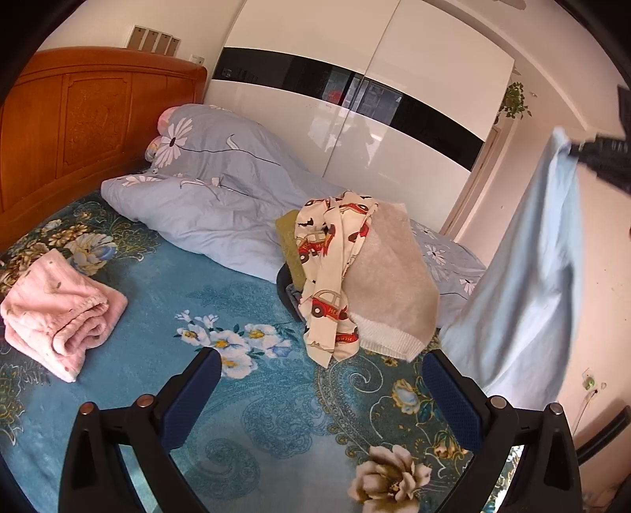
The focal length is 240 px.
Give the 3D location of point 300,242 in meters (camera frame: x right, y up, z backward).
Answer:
(-0.037, 0.065, -0.466)

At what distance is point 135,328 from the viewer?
13.83 inches

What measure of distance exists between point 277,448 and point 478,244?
2.73 m

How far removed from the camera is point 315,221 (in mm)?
452

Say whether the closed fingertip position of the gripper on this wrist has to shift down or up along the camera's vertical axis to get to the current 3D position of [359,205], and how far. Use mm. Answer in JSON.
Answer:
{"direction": "up", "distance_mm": 176}

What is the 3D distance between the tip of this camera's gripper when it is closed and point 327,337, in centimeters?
30.4

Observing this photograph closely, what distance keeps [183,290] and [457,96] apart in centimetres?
199.6

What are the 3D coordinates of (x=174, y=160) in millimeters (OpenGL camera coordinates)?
(-579, 462, -760)

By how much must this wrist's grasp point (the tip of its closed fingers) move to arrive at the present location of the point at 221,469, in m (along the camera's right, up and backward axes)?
(-0.134, -0.231, -0.104)

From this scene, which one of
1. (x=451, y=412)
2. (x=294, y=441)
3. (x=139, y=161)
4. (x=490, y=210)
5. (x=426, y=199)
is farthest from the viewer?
(x=490, y=210)

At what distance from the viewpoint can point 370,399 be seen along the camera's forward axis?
413 millimetres

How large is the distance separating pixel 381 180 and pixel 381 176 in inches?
0.98

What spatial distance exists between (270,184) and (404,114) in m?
1.20

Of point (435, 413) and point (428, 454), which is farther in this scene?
point (435, 413)

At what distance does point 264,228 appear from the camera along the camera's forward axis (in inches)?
25.96

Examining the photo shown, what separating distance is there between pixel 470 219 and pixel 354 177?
5.715 ft

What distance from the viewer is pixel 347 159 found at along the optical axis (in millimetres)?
1544

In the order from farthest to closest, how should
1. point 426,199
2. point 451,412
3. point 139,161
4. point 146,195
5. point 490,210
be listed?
point 490,210 → point 426,199 → point 139,161 → point 146,195 → point 451,412

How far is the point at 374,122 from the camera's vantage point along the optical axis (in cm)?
138.6

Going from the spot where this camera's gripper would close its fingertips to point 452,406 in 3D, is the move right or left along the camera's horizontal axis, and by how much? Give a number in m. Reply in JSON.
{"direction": "right", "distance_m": 0.054}

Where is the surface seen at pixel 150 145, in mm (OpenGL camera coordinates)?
(-840, 652, -852)

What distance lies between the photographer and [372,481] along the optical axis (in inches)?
10.79

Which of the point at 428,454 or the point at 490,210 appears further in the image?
the point at 490,210

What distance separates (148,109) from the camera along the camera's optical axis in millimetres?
747

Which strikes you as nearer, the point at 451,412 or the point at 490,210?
the point at 451,412

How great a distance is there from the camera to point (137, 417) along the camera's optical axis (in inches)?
2.03

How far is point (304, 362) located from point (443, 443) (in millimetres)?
341
